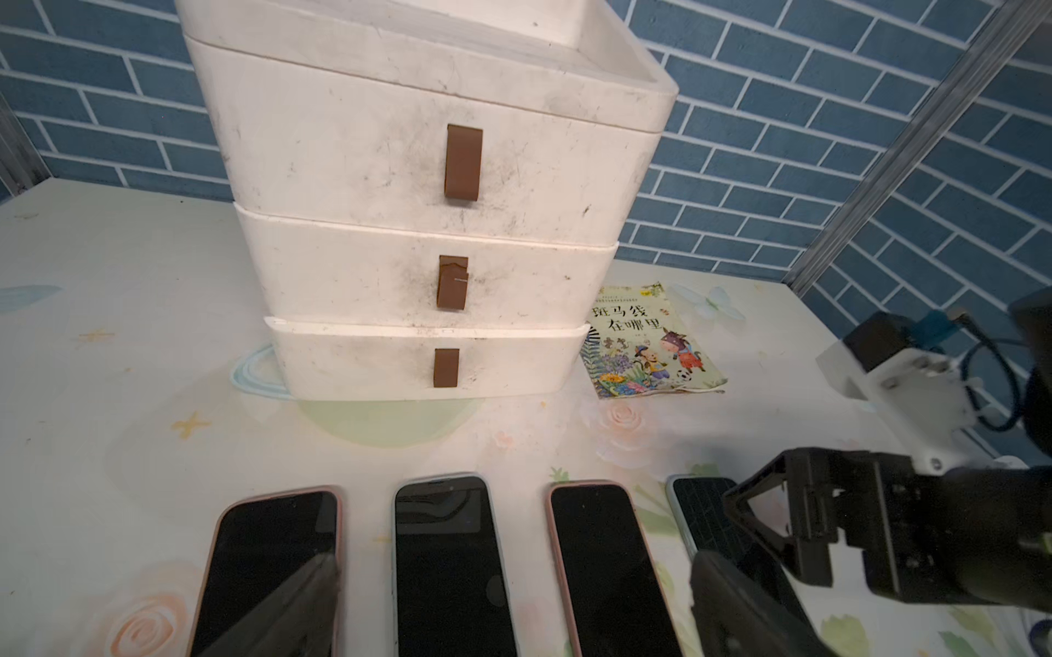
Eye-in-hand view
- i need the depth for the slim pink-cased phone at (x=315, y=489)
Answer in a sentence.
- The slim pink-cased phone at (x=315, y=489) lies at roughly 26.2cm from the camera.
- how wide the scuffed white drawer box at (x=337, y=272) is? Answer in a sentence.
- The scuffed white drawer box at (x=337, y=272) measures 7.2cm across.
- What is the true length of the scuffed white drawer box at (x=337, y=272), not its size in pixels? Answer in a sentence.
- The estimated length of the scuffed white drawer box at (x=337, y=272) is 24.9cm.
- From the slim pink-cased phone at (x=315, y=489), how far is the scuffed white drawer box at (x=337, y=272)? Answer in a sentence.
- The segment joining the slim pink-cased phone at (x=315, y=489) and the scuffed white drawer box at (x=337, y=272) has a length of 14.4cm.
